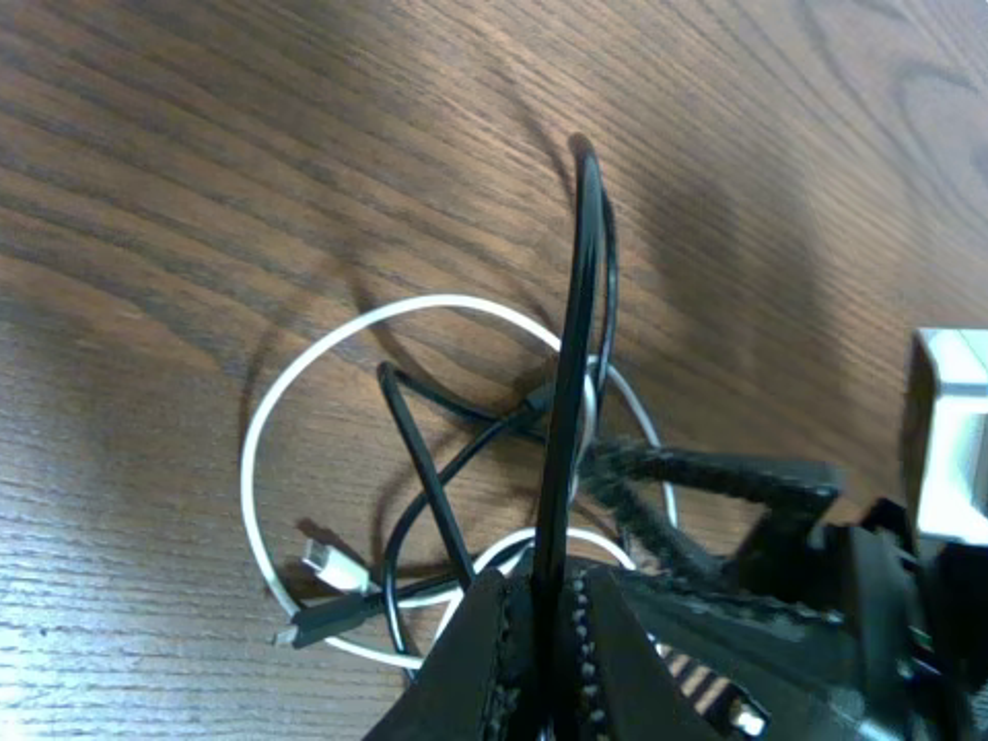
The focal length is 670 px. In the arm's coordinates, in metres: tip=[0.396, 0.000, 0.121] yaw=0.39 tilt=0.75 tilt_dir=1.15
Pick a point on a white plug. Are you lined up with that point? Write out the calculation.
White plug: at (338, 569)
Where the gripper would land if lowered vertically: (539, 608)
Offset right in the picture ≈ 0.010 m, after correcting for the viewing angle (in raw pixels, the point is left of the landing spot)
Offset up in the picture ≈ -0.025 m, after correcting for the viewing angle (in raw pixels, the point is above the landing spot)
Picture right, in the arm's axes = (cos(yaw), sin(yaw)) = (cos(0.39), sin(0.39)) = (0.925, 0.380)
Picture up, in the arm's axes = (-sin(yaw), cos(yaw)) = (-0.380, 0.925)
Move = offset right * picture right + offset up * picture up = 0.010 * (0.925, 0.380) + (-0.025) * (-0.380, 0.925) = (0.019, -0.019) m
Goal = tip + move = (0.396, 0.000) + (0.019, -0.019) = (0.415, -0.019) m
Distance to move = sqrt(0.019^2 + (-0.019)^2) = 0.027 m
Lined up (within 0.02 m)? 0.027 >= 0.02, so no
